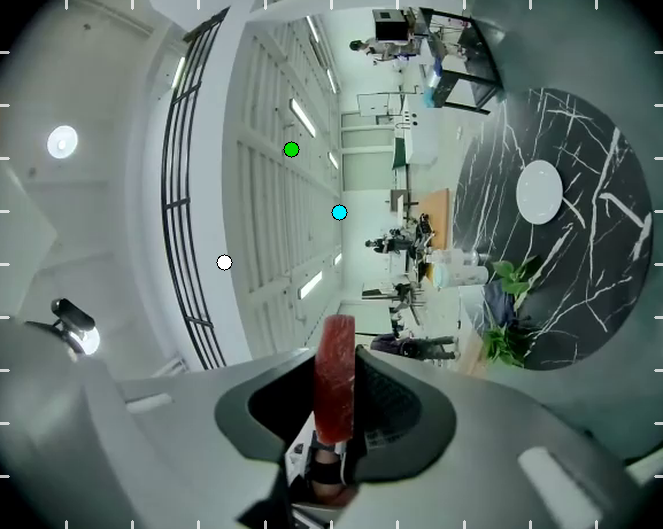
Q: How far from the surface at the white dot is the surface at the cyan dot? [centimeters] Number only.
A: 585
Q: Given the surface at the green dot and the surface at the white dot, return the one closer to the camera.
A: surface at the white dot
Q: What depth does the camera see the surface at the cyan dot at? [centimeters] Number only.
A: 681
